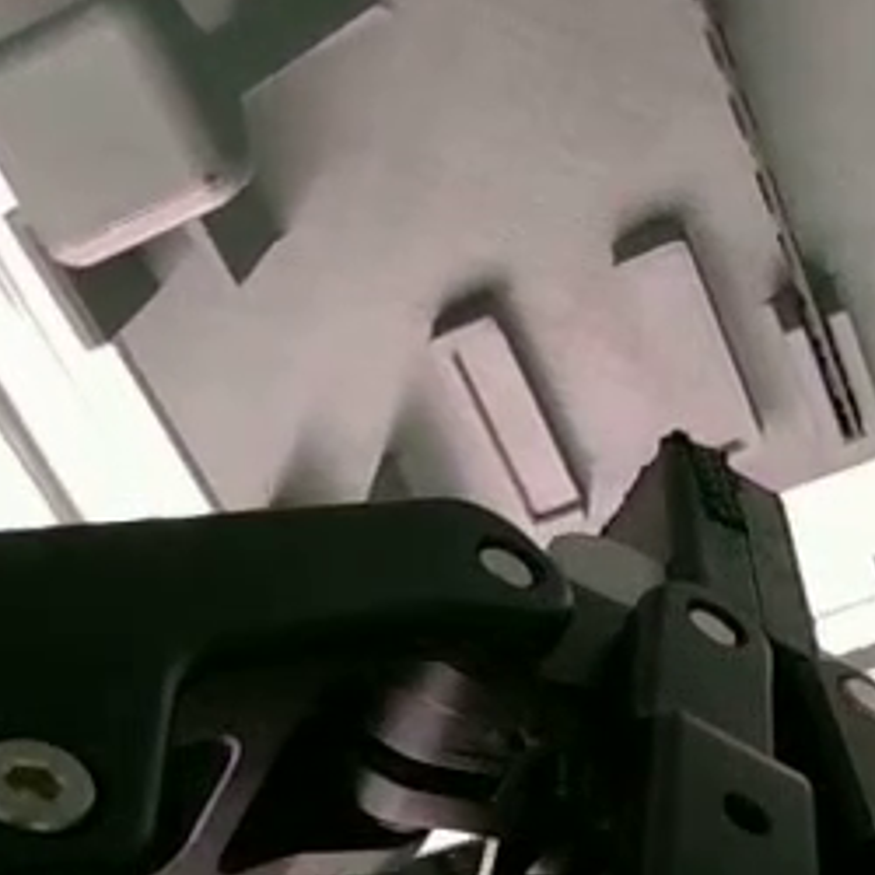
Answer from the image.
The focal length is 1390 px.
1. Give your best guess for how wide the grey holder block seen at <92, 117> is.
0.028m
